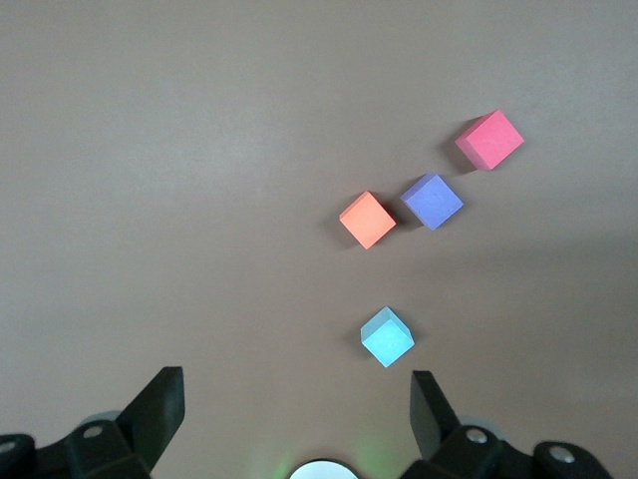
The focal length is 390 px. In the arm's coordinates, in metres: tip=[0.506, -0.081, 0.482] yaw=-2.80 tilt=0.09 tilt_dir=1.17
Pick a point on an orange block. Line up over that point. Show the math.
Orange block: at (366, 220)
Going straight down, the gripper lands at: (333, 236)
Error right in the picture ≈ 0.052 m
Error up in the picture ≈ 0.033 m
Picture right, in the arm's axes = (cos(yaw), sin(yaw)) = (cos(-2.80), sin(-2.80)) = (-0.942, -0.335)
Picture up, in the arm's axes = (-sin(yaw), cos(yaw)) = (0.335, -0.942)
Move = error right × picture right + error up × picture up = 0.052 × (-0.942, -0.335) + 0.033 × (0.335, -0.942) = (-0.038, -0.049) m
Goal = tip + move = (0.506, -0.081) + (-0.038, -0.049) = (0.468, -0.130) m
Length of the move = √((-0.038)² + (-0.049)²) = 0.062 m
Lined up to begin with (within 0.02 m)? 0.062 ≥ 0.02, so no
